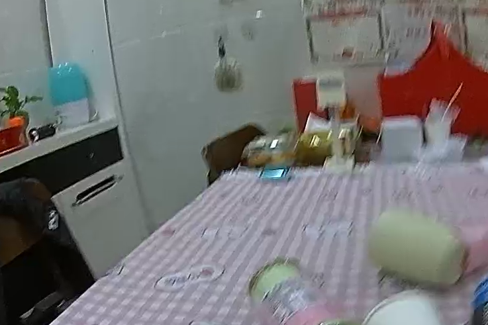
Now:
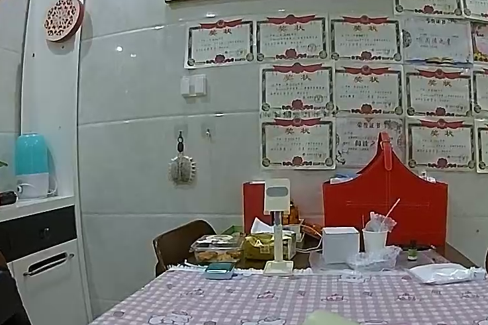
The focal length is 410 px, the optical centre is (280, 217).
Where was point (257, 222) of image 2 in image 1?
[312, 119]
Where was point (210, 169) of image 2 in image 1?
[256, 70]
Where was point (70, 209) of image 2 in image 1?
[114, 131]
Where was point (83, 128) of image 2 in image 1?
[117, 47]
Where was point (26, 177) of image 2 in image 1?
[64, 106]
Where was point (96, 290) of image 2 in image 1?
[149, 206]
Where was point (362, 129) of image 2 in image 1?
[413, 18]
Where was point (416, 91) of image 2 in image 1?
out of view
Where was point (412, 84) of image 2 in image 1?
out of view
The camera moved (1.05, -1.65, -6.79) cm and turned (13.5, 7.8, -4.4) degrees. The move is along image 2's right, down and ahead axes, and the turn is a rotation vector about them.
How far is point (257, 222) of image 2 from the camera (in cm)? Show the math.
Same point in image 1: (312, 119)
Lens distortion: small
Corrected for the turn = (312, 119) rotated by (-13.5, -7.8, 4.4) degrees = (259, 218)
Disparity in y = 218 − 222 = -4 px, too small to triangulate
Estimated depth ≈ 123.5 cm
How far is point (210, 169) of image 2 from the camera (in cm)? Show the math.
Same point in image 1: (256, 70)
Lens distortion: too large to triangulate
Estimated depth ≈ 155.2 cm
